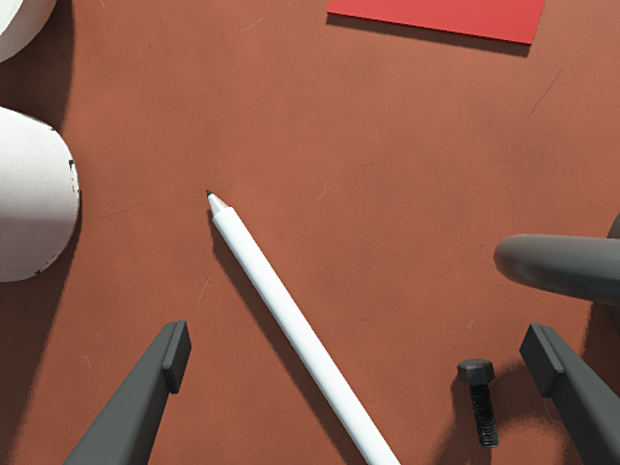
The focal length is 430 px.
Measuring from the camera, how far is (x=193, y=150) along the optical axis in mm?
173

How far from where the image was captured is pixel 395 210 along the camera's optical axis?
150 mm

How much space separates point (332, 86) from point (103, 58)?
0.103 metres

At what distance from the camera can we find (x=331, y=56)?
15.7cm

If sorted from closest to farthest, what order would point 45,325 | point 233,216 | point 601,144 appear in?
point 601,144 → point 233,216 → point 45,325

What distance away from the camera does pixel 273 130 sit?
163mm

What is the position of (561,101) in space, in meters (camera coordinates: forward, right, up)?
(0.136, 0.079, 0.041)

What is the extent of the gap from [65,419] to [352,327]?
0.443 feet

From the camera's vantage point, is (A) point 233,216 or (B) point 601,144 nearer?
(B) point 601,144

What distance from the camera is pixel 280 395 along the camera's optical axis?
0.161m

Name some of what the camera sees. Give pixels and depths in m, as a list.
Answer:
- bolt (481,397): 0.135 m
- pen (300,336): 0.150 m

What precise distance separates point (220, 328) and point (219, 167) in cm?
6.3

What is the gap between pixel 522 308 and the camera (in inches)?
5.45

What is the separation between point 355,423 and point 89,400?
0.385 ft

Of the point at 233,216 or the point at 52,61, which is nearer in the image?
the point at 233,216

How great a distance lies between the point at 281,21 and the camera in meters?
0.163

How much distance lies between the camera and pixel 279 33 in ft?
0.535

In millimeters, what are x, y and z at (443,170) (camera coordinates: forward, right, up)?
(146, 45, 21)
